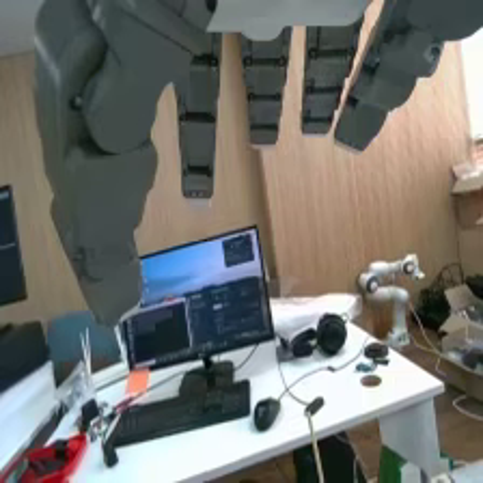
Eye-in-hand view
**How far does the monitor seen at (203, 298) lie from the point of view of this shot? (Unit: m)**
1.070 metres

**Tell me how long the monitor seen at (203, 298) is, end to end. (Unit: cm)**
45.2 centimetres

